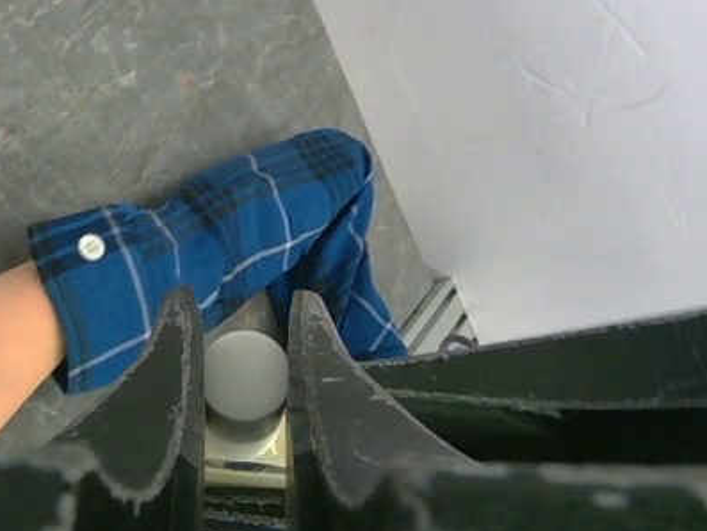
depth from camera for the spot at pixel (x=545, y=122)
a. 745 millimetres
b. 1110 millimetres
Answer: a
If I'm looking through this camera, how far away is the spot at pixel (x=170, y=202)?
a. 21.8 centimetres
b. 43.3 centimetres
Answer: b
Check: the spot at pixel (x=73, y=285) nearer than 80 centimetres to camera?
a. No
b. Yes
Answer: b
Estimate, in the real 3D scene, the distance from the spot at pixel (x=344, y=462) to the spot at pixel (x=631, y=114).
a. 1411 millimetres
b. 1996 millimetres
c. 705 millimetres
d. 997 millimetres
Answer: c
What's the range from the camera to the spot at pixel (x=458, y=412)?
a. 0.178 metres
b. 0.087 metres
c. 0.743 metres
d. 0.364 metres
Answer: a
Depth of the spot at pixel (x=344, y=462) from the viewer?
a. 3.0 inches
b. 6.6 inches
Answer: a
